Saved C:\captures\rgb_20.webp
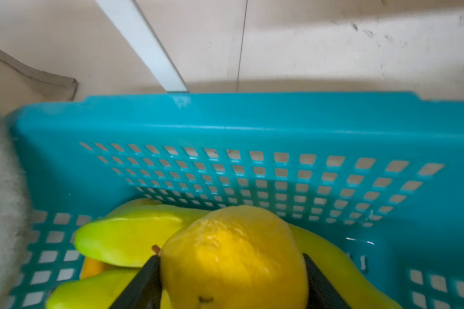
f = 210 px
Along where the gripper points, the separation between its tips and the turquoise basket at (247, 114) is 1.6 cm.
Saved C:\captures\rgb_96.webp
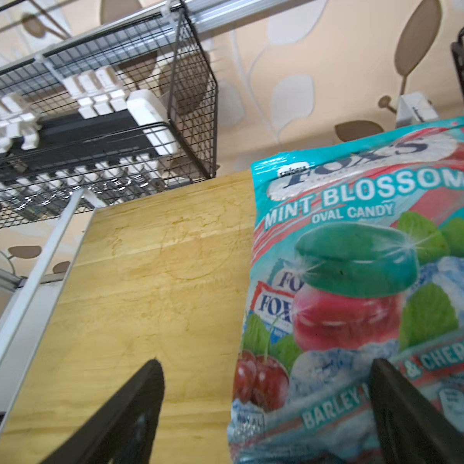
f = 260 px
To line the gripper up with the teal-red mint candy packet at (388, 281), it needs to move 4.7 cm to the right.
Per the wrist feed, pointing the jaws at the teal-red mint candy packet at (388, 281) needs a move up.
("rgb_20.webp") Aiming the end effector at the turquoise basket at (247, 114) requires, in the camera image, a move up.
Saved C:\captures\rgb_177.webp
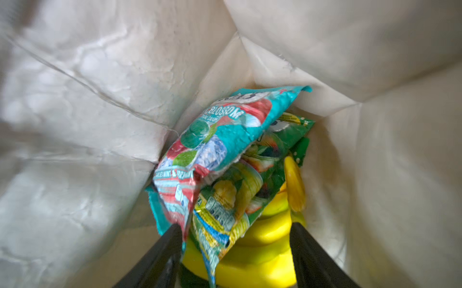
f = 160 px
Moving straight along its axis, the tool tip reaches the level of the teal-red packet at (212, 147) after 4.5 cm.
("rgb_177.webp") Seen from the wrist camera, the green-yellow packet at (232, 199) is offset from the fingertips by 0.2 cm to the left.
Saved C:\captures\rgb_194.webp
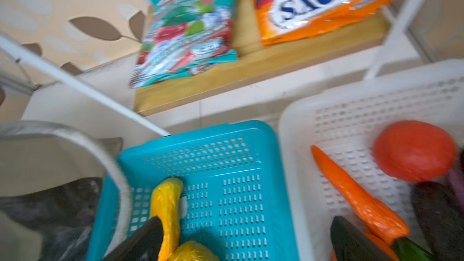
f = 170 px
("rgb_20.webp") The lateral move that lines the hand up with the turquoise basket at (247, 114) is 0.8 cm to the right.
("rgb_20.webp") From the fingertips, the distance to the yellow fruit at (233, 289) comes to 2.6 cm.
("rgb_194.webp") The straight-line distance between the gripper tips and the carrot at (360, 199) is 19.8 cm.
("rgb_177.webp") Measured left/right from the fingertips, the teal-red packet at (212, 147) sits 1.6 cm to the left.
